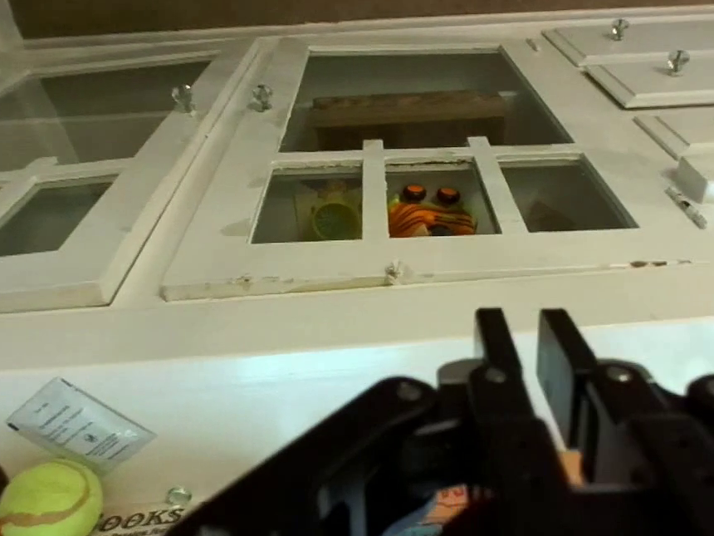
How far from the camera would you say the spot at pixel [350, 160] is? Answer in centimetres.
73.5
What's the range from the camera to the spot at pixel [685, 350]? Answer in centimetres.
41.6
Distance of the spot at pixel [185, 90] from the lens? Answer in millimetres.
861
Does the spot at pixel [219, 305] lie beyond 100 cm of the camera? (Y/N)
N.
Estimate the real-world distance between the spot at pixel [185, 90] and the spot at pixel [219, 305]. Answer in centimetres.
49.5
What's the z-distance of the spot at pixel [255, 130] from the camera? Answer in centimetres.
82.0
